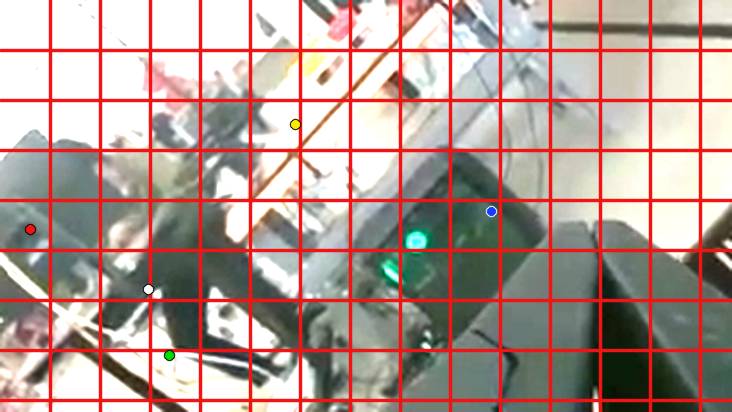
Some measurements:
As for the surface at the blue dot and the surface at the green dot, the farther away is the surface at the green dot.
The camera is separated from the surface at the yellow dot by 299 cm.
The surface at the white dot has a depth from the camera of 326 cm.
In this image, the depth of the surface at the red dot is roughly 301 cm.
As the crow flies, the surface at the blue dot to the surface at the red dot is 151 cm.
